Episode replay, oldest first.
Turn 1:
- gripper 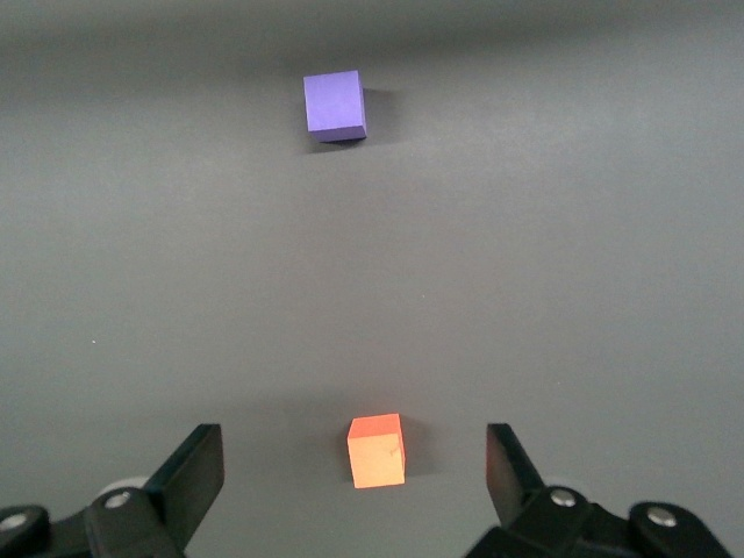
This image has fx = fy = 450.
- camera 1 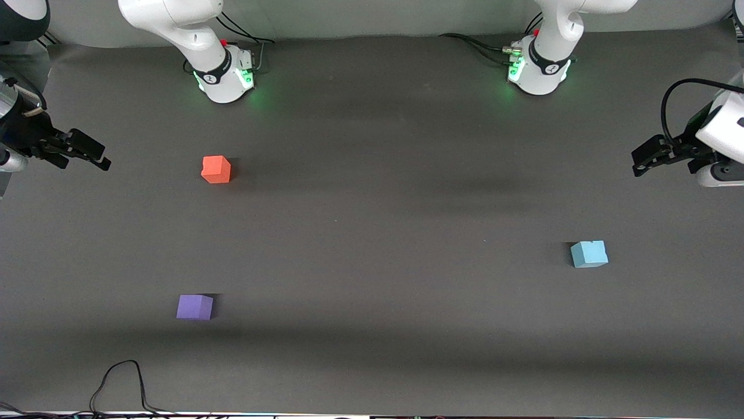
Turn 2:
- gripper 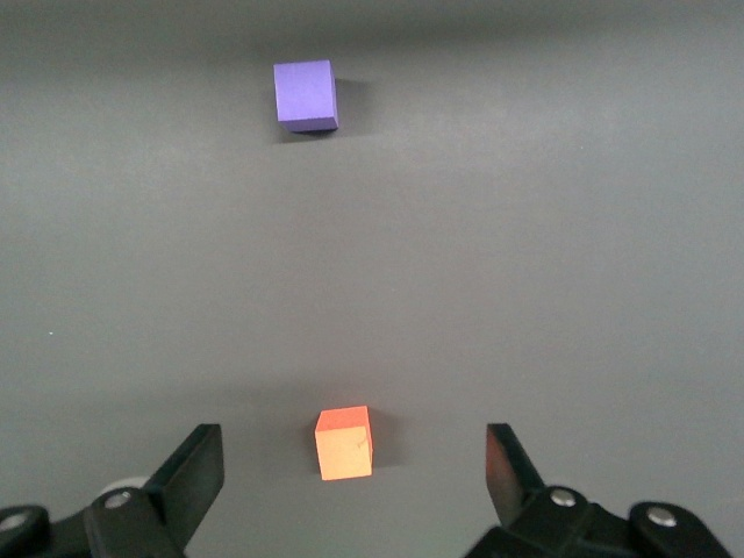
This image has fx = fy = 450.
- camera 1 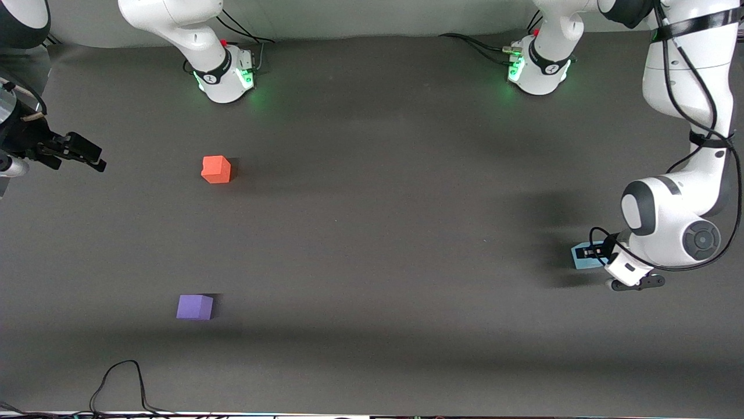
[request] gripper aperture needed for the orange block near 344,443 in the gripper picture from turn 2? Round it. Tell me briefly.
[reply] Roughly 7cm.
